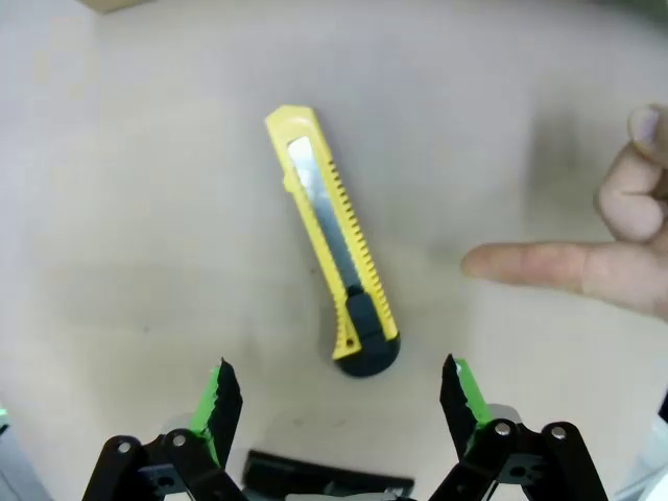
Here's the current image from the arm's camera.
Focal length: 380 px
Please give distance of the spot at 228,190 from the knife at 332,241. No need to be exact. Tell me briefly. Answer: Estimated: 6 cm.
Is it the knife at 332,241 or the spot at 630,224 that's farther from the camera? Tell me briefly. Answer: I'd go with the knife at 332,241.
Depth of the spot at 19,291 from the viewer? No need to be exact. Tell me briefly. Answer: 19 cm or so.
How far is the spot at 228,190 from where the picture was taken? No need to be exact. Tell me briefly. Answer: The depth is 18 cm.
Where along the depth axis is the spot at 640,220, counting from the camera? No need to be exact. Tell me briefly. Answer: 11 cm or so.
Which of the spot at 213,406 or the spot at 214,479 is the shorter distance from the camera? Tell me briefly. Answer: The spot at 214,479 is nearer the lens.
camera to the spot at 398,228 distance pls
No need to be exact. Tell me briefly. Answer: I'd say 19 cm.
